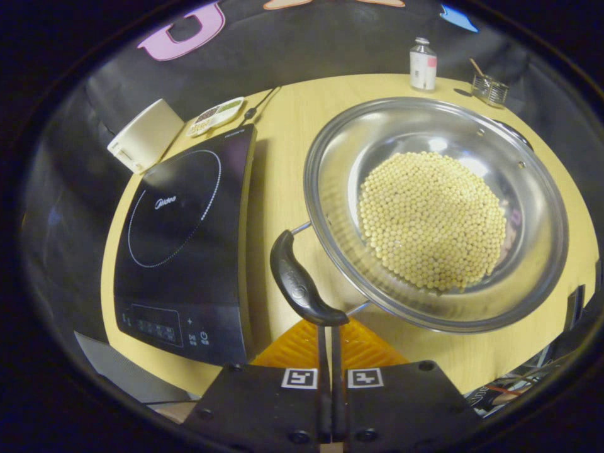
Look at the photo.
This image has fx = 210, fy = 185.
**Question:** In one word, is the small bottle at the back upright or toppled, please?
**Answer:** Upright

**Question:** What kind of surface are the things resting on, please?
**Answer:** A light wooden table

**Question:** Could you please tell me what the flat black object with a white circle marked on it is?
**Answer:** It is an induction cooktop.

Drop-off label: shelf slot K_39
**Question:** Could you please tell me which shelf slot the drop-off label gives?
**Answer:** The drop-off label gives shelf slot K_39.

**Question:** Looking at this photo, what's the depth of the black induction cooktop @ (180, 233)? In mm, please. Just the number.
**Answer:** 212

